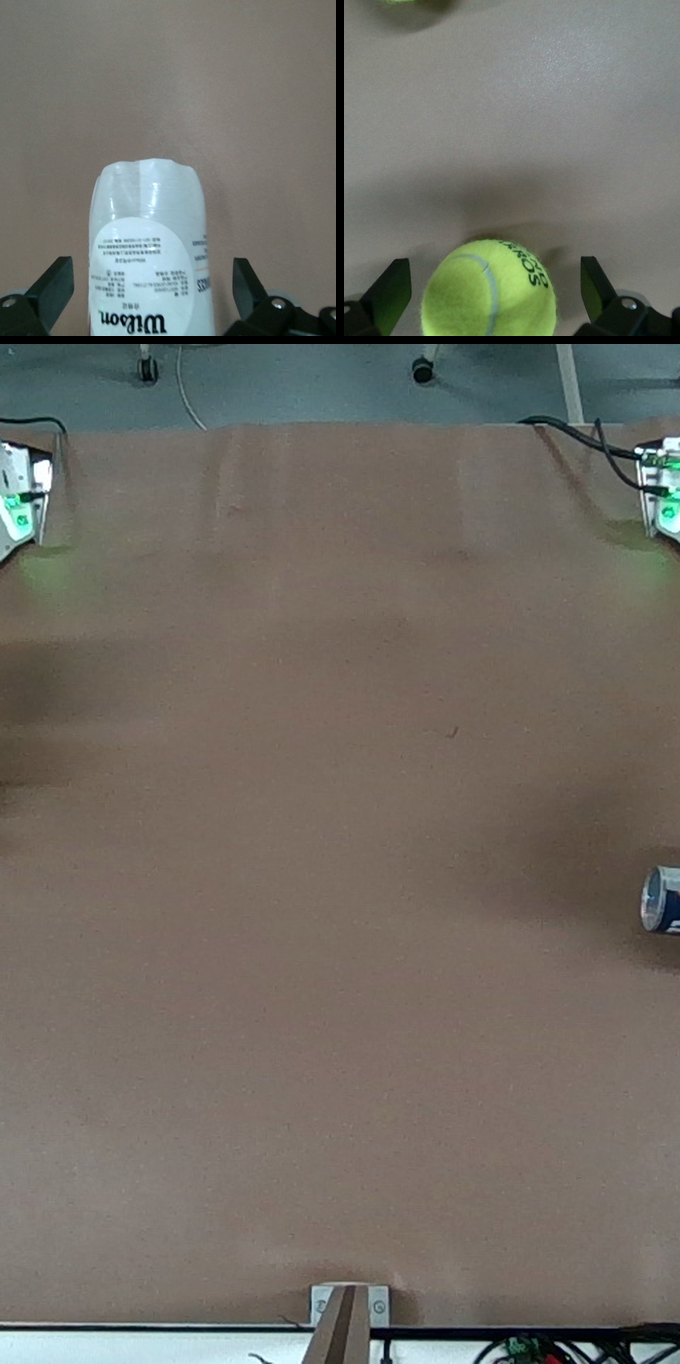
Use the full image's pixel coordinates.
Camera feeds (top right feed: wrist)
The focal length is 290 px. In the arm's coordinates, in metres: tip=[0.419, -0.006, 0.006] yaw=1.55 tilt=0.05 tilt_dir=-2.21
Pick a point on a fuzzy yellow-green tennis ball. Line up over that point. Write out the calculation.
Fuzzy yellow-green tennis ball: pixel (489, 290)
Going straight down, the gripper lands at: (496, 262)
Offset right in the image ≈ 0.001 m
Offset up in the image ≈ 0.002 m
Image right, in the arm's axes = (cos(yaw), sin(yaw)) = (cos(1.55), sin(1.55)) = (0.021, 1.000)
Image up, in the arm's axes = (-sin(yaw), cos(yaw)) = (-1.000, 0.021)
Move = offset right * image right + offset up * image up = 0.001 * (0.021, 1.000) + 0.002 * (-1.000, 0.021) = (-0.002, 0.001) m
Target = tip + move = (0.419, -0.006) + (-0.002, 0.001) = (0.417, -0.005) m
Length of the move = sqrt((-0.002)^2 + 0.001^2) = 0.002 m
Lined up before the move (within 0.02 m)? 0.002 < 0.02, so yes
